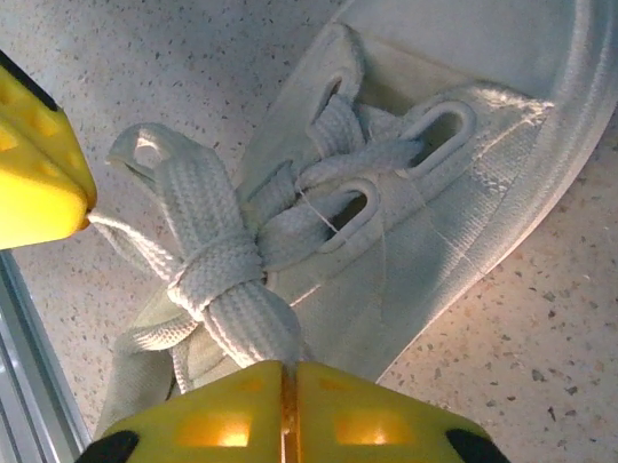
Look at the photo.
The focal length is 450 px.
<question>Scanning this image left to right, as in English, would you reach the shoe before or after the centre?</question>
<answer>after</answer>
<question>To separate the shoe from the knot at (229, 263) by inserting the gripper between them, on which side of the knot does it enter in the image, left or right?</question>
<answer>right</answer>
